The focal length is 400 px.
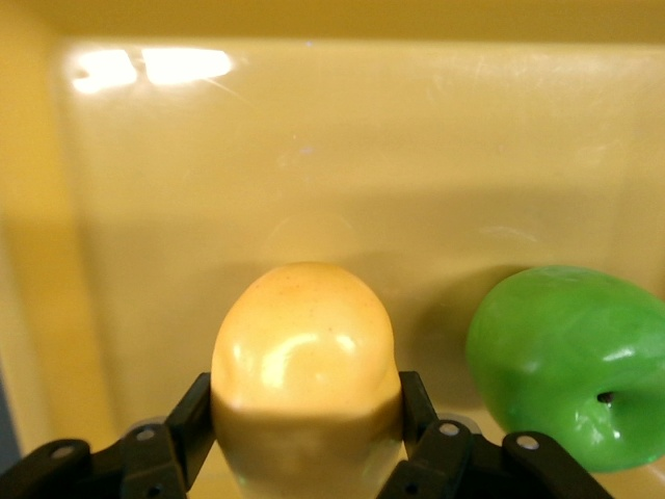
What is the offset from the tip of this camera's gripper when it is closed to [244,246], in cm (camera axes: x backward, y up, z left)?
(-2.2, 6.6, 3.2)

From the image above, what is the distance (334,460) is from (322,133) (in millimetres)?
127

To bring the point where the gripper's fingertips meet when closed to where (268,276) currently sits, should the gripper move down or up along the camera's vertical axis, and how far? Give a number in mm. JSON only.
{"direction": "up", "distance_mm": 54}

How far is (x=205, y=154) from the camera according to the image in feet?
0.572

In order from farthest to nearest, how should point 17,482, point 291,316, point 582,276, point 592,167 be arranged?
point 592,167
point 582,276
point 291,316
point 17,482

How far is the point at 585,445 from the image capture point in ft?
0.459

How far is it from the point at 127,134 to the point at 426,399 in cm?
15.9

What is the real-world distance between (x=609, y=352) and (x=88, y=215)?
21.3cm

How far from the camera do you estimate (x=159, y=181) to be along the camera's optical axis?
0.579 feet

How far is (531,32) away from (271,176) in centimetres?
12.5

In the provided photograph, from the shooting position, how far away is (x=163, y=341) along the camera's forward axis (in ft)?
0.648

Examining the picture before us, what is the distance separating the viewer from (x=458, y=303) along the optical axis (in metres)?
0.199

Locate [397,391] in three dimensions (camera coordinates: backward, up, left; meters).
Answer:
(-0.136, -0.046, -0.021)

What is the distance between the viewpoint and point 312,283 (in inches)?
5.33

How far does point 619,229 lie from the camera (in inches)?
7.60

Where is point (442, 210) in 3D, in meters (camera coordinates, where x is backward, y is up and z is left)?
(-0.187, 0.020, -0.049)

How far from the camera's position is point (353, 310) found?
13.0 cm

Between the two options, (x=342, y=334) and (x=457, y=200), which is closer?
(x=342, y=334)

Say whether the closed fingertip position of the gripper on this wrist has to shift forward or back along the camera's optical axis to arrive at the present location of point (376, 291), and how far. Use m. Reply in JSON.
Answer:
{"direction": "forward", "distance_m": 0.031}

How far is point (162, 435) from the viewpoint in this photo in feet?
0.363

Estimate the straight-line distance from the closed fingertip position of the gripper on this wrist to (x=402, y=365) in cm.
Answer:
6.1

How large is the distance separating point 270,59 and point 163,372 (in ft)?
0.514

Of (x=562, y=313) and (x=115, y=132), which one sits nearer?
(x=562, y=313)

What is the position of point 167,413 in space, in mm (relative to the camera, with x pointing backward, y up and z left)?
(-208, -83, 87)

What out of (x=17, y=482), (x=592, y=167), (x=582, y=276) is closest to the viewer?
(x=17, y=482)

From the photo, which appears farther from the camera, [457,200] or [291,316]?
[457,200]

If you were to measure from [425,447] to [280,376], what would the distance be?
0.046 m
